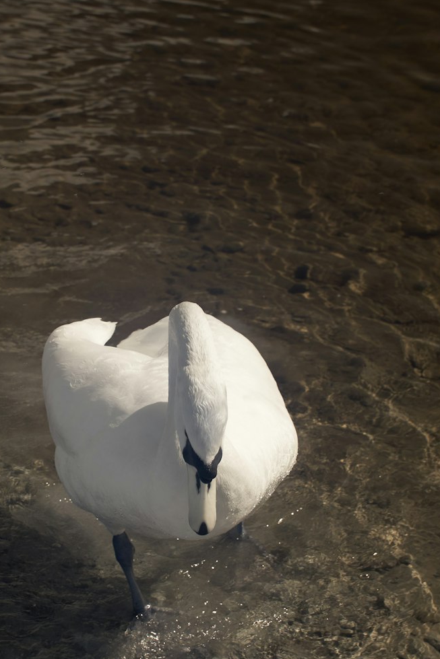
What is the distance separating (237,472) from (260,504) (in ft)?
1.82

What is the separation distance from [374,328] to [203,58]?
4120 mm

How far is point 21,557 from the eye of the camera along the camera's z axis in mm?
4220

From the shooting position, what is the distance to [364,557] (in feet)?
14.0

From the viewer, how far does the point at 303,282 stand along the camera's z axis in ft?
20.3

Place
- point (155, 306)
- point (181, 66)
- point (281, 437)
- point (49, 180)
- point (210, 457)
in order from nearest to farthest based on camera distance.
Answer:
1. point (210, 457)
2. point (281, 437)
3. point (155, 306)
4. point (49, 180)
5. point (181, 66)

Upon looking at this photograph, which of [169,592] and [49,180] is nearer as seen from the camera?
[169,592]

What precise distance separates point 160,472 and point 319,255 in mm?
3312

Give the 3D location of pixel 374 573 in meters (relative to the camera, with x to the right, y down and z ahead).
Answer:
(0.66, 1.03, 4.20)

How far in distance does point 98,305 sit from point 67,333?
5.25 feet

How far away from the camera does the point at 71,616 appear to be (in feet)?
12.9

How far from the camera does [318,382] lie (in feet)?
17.5

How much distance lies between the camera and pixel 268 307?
5.96 meters

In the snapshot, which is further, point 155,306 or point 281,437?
point 155,306

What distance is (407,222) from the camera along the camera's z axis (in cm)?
674

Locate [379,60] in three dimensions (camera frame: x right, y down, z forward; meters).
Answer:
(1.40, -2.36, 8.82)

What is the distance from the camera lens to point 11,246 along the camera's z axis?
6446mm

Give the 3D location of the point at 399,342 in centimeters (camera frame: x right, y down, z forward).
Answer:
(101, 7, 565)

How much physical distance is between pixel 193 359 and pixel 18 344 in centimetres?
252

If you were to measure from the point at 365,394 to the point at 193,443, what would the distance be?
2289 millimetres

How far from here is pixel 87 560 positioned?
14.0 feet

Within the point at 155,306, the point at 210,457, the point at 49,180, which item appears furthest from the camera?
the point at 49,180

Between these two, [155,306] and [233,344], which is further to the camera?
[155,306]
